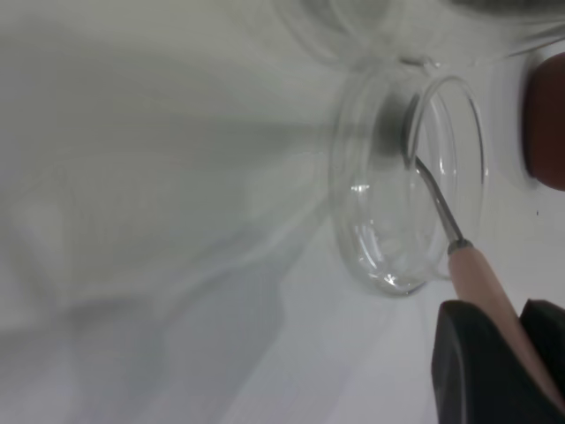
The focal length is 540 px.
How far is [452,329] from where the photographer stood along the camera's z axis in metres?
0.111

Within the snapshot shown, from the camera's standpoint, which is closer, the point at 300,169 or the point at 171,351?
the point at 171,351

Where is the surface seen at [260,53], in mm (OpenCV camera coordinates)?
(-8, -47, 155)

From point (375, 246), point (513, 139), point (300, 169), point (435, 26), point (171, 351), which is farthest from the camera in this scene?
point (513, 139)

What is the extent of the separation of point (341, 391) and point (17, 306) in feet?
0.419

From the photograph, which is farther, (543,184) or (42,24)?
(543,184)

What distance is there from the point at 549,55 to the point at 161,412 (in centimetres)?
39.2

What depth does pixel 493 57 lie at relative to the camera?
1.018 feet

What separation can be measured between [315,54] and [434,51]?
3.66 inches

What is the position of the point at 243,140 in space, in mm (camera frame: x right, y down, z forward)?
(-13, -22, 151)

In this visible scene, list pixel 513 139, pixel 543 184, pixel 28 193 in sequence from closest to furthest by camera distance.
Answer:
pixel 28 193, pixel 513 139, pixel 543 184

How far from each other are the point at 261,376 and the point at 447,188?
0.486ft

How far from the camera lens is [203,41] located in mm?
138

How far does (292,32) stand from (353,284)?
3.62 inches

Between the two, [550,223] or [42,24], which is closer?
[42,24]

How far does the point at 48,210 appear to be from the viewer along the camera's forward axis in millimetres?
107

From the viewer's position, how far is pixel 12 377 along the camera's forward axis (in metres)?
0.103

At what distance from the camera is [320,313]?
18.5cm

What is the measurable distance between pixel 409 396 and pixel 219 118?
6.52 inches

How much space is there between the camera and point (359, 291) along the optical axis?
0.675 ft

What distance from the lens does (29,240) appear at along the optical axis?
0.105m

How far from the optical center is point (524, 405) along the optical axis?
83 mm

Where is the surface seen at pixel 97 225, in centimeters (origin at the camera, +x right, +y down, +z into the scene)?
(-4.1, 0.2, 11.6)
